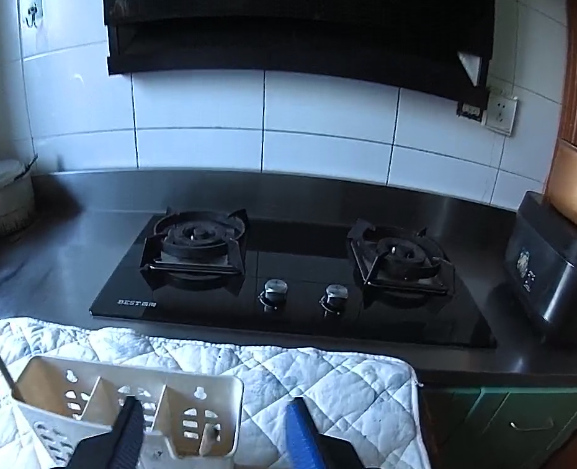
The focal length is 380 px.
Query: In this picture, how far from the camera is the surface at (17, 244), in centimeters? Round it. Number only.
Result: 78
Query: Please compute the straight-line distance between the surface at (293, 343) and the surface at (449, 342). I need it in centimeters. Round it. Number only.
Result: 29
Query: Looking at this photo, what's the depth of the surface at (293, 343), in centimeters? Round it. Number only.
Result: 57
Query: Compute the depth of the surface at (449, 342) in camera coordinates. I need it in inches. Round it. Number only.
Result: 24
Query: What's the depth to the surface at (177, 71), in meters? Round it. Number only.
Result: 0.86
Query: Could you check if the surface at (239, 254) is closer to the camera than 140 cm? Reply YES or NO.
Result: YES
